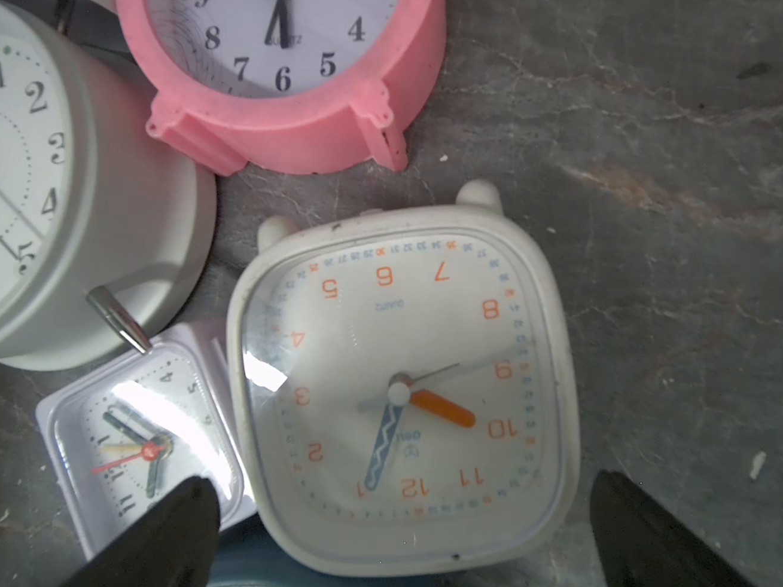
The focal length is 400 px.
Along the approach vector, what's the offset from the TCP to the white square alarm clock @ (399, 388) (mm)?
23

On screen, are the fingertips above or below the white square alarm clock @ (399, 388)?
below

